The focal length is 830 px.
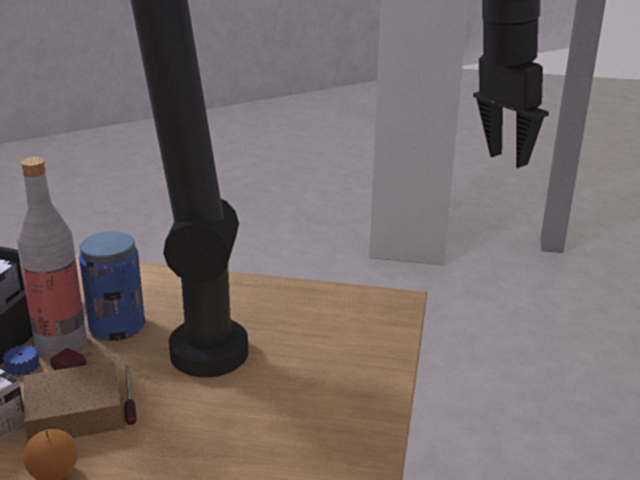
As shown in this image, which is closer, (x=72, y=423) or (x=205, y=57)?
(x=72, y=423)

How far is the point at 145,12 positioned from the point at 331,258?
2.131 meters

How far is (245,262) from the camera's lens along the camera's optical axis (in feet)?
9.961

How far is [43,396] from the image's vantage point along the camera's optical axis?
1091mm

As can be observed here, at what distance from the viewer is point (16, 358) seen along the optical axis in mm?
1196

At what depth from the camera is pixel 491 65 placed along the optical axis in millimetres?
1026

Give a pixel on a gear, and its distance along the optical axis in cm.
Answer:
(21,360), 119.2 cm

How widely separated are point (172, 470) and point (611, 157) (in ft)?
11.287

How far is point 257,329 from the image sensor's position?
131.1cm

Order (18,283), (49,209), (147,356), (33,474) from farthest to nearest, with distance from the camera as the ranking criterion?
(18,283)
(147,356)
(49,209)
(33,474)

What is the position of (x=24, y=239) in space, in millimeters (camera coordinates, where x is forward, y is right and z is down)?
(1151, -410, -1)

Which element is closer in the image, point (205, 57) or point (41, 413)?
point (41, 413)

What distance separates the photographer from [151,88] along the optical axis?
1033mm

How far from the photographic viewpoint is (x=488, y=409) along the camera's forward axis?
2.309 metres

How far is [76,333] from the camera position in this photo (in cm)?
123.4

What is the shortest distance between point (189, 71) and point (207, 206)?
181 mm

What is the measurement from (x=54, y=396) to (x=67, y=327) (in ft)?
0.490

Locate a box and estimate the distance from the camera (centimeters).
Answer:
(73, 401), 108.3 centimeters

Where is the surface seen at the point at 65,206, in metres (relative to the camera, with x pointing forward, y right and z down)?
(3.439, -1.055, -0.139)
